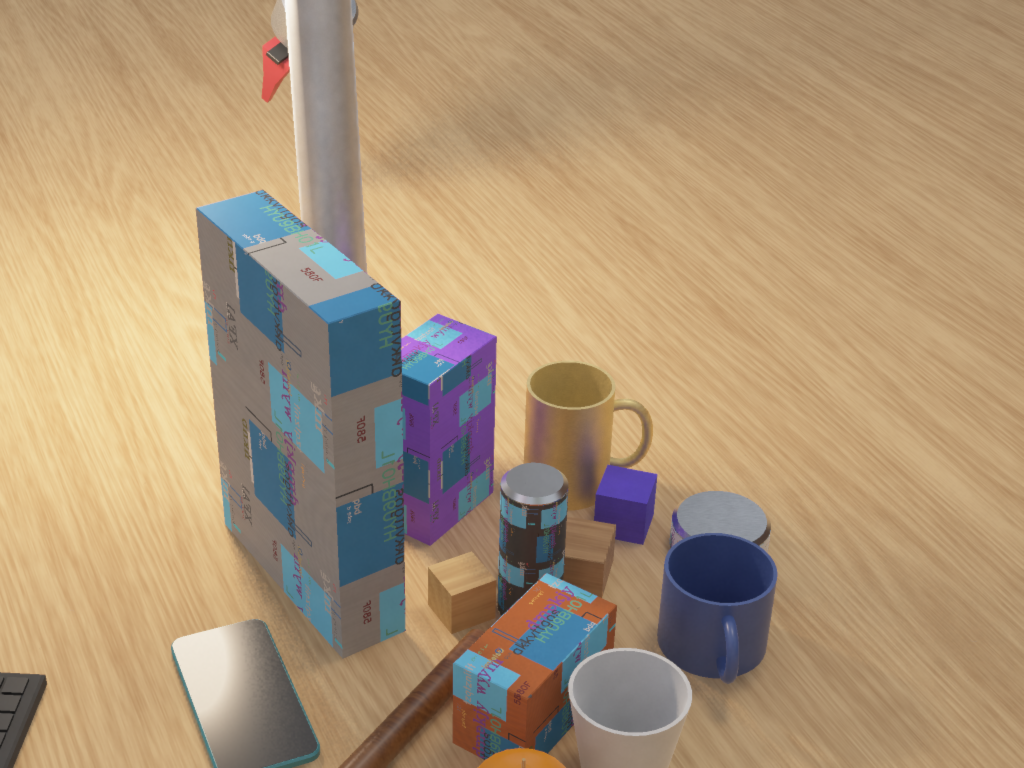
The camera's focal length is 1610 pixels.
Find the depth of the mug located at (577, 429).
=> 1.39 meters
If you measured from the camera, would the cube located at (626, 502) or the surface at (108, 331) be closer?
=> the cube located at (626, 502)
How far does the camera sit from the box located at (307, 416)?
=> 1.18 meters
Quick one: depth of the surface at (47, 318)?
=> 1.69 meters
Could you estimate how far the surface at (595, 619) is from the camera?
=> 1.20 meters
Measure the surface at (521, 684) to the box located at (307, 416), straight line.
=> 0.25 meters
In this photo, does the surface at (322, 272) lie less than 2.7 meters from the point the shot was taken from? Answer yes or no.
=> yes
